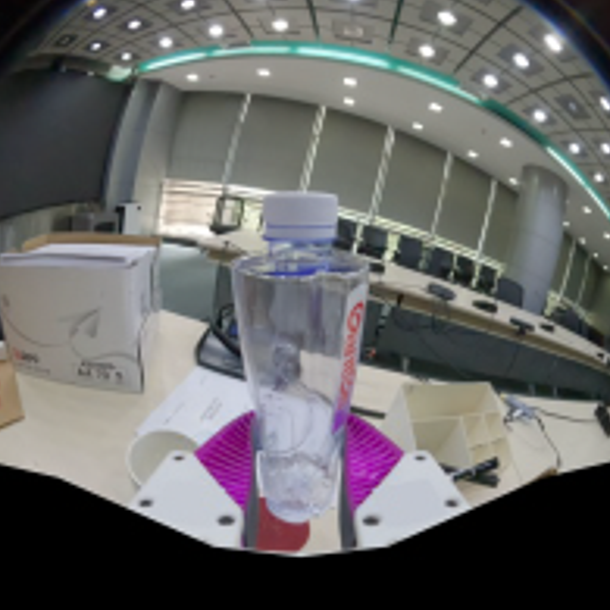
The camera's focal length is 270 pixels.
Camera distance of pixel (523, 373)? (in m) Digits only.
2.17
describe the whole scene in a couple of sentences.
a gripper with purple fingers is holding a clear plastic bottle with a white cap over a light-coloured table. a white cardboard box, some papers and a beige divided organizer are on the table, and behind it is a large meeting room with long desks, dark chairs and window blinds.
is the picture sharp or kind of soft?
kind of soft and low-res
please estimate depth for the white cardboard box at pixel (82, 311)
(in m) Digits only.
0.29
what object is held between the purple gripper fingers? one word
bottle
